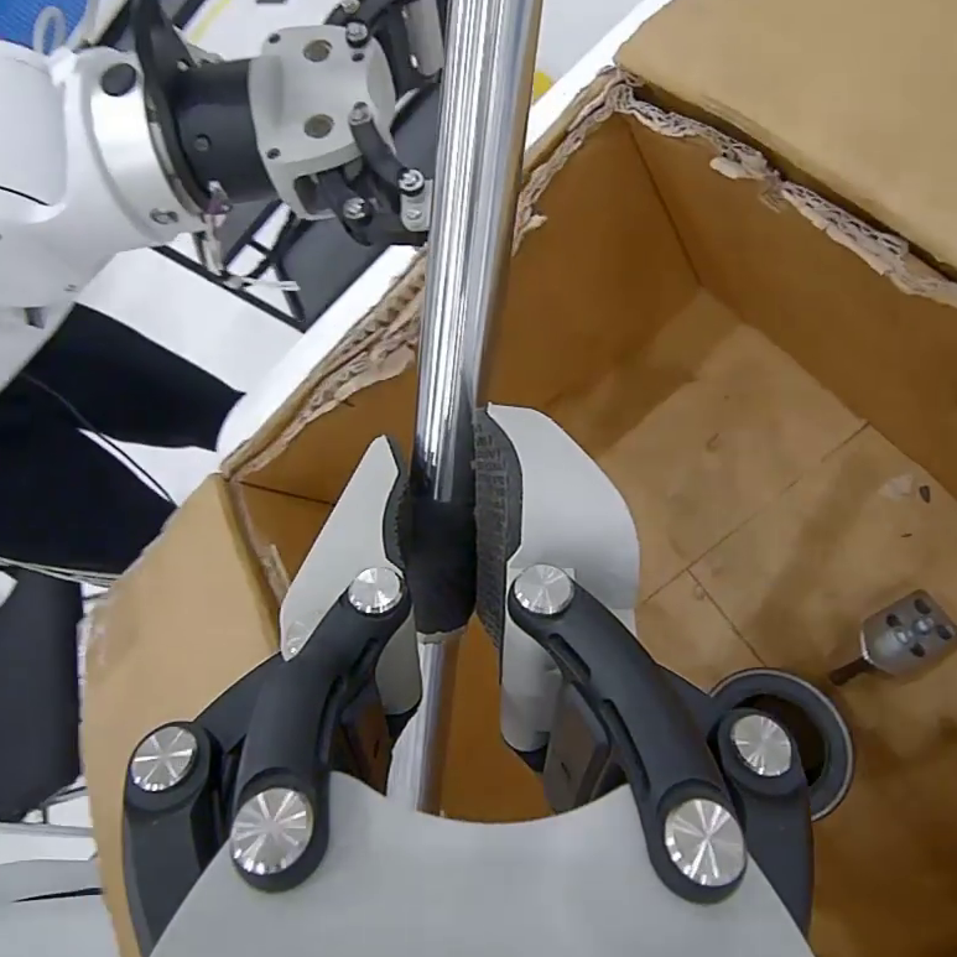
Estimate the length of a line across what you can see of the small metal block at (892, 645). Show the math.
True size: about 5.5 cm
Edges: (831, 679), (948, 614)
Size in pixels = sqrt((948 - 831)^2 + (679 - 614)^2) = 134 px
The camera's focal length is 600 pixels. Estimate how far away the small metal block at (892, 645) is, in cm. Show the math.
Depth = focal length * true size / size in pixels = 600 * 5.5 / 134 = 24.6 cm
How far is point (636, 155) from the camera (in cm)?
23.5
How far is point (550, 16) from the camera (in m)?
1.470
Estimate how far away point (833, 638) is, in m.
0.263
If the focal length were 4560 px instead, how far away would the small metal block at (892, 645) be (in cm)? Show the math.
Depth = focal length * true size / size in pixels = 4560 * 5.5 / 134 = 187.2 cm
